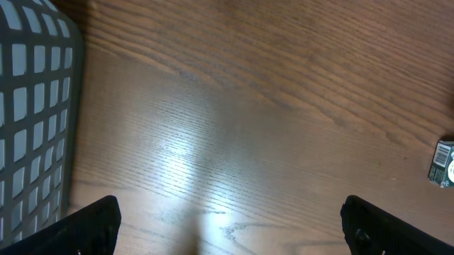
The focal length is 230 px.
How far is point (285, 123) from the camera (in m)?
0.321
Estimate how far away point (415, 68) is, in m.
0.303
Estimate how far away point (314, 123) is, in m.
0.322
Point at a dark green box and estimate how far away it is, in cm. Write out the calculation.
Location: (442, 166)
Edge pixels: (441, 141), (441, 187)
Apparent size = 187 - 141 = 46 px
Real size ≈ 6.9 cm
Distance = focal length * real size / apparent size = 230 * 6.9 / 46 = 34.5 cm
